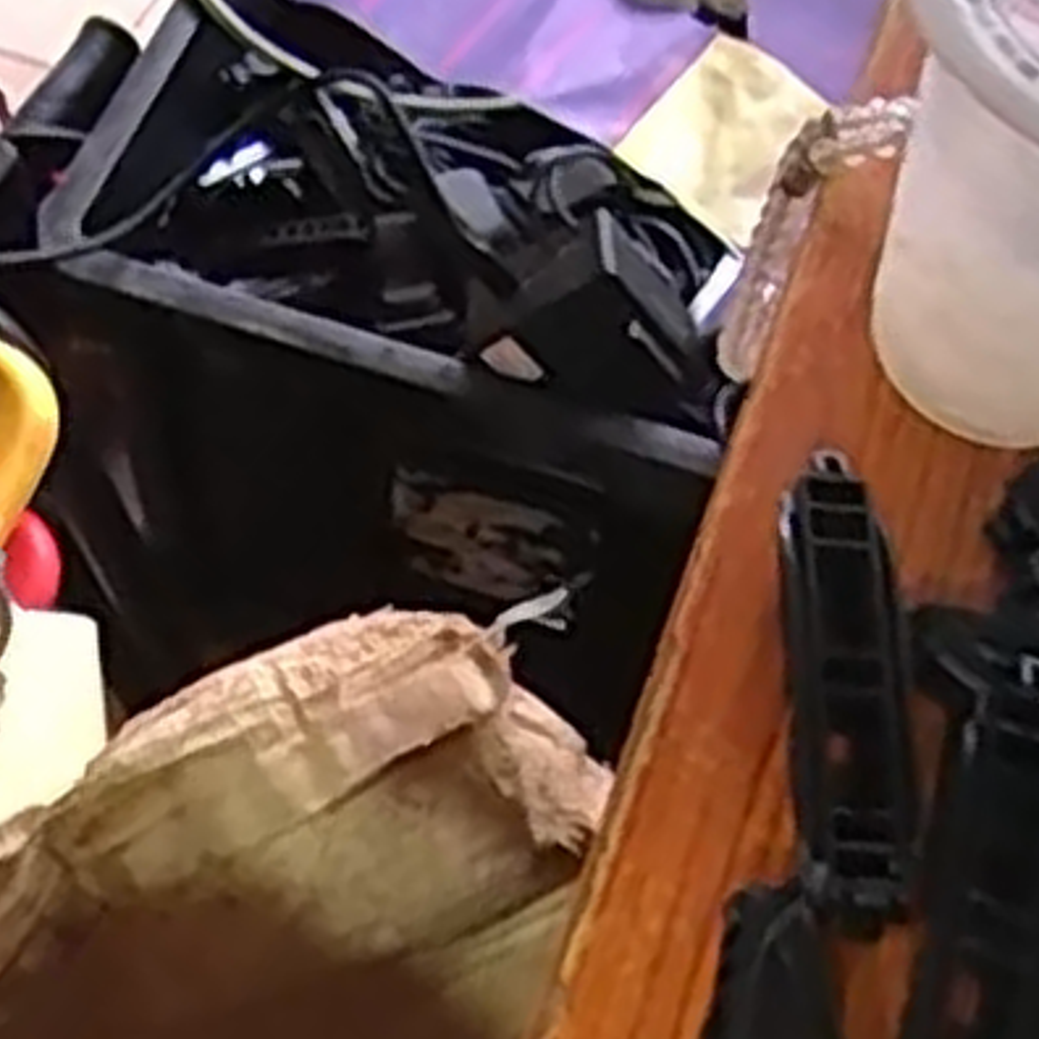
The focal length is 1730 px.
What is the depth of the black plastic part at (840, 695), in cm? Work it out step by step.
Opposite edges: (831, 454), (865, 935)
Physical size ~ 8.2 cm
Size in pixels = sqrt((865 - 831)**2 + (935 - 454)**2) = 482 px
Distance from the camera = focal length * physical size / size in pixels = 1730 * 8.2 / 482 = 29.4 cm
